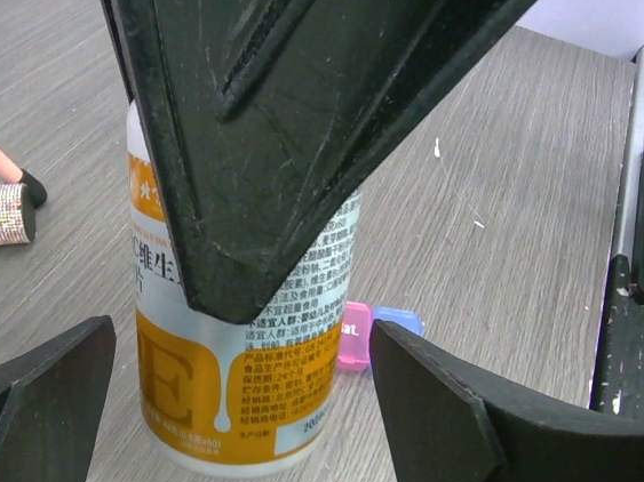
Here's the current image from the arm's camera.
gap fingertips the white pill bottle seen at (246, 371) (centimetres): 5
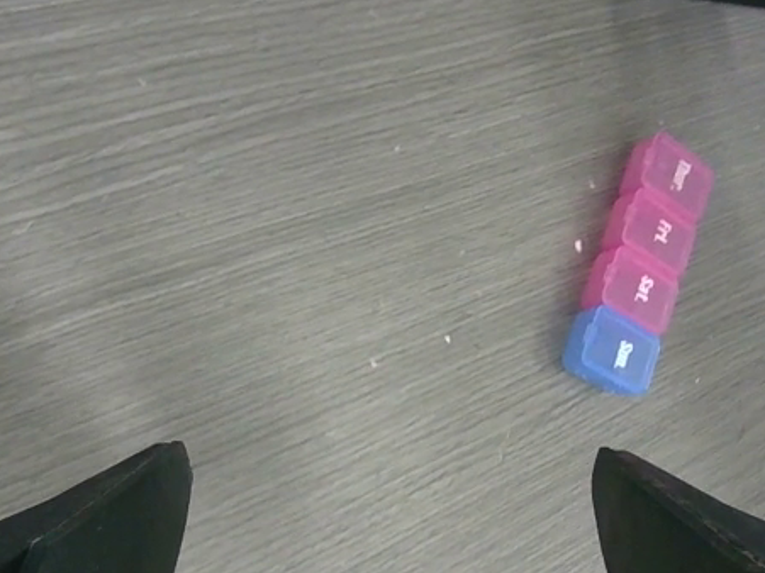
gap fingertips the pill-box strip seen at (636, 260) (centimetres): 21
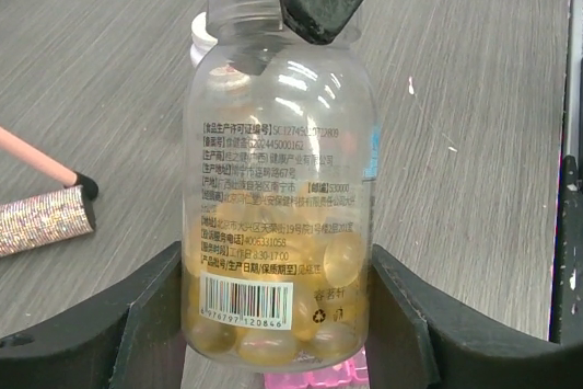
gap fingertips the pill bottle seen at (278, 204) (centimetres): 5
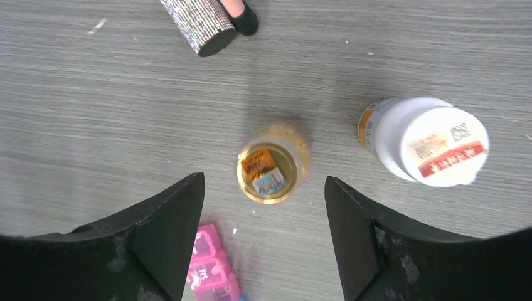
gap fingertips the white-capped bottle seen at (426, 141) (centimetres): 9
